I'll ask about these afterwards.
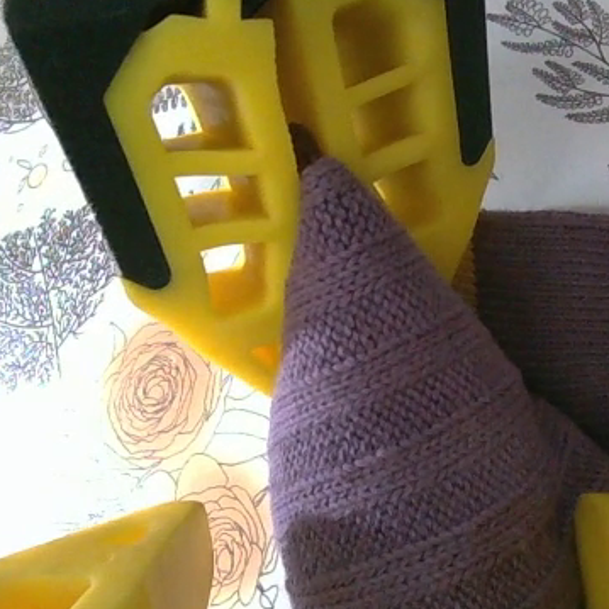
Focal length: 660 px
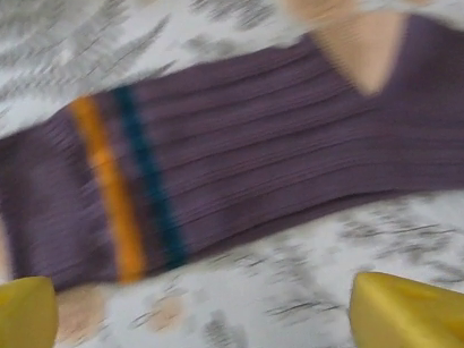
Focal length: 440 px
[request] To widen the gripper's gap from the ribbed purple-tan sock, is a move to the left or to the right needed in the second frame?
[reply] Right
